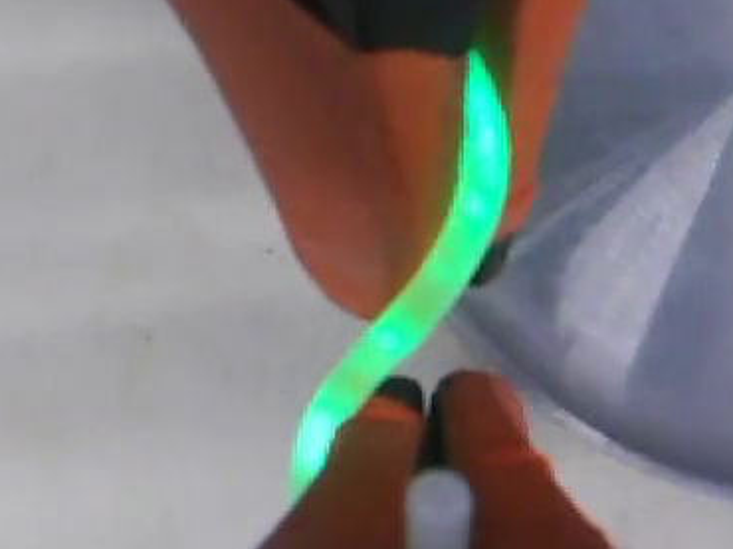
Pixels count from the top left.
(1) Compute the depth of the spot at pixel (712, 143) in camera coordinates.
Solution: approx. 27.7cm
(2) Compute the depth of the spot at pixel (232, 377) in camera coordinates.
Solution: approx. 25.8cm
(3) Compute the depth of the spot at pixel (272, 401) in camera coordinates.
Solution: approx. 25.8cm
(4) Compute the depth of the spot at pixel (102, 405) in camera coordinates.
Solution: approx. 25.5cm
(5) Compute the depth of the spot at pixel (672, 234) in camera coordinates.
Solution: approx. 27.0cm
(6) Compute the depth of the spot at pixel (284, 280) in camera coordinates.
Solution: approx. 26.4cm
